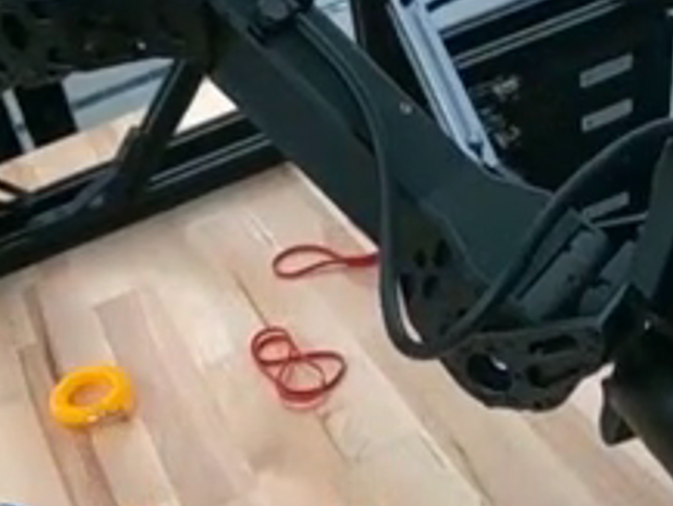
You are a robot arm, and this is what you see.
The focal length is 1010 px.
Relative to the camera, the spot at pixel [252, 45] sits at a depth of 41.2 cm.
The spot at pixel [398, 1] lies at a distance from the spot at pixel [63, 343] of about 33.8 cm.
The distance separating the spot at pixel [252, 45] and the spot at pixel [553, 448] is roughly 24.9 cm.
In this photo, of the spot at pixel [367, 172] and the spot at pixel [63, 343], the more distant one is the spot at pixel [63, 343].
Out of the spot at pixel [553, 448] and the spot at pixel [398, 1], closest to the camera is the spot at pixel [553, 448].
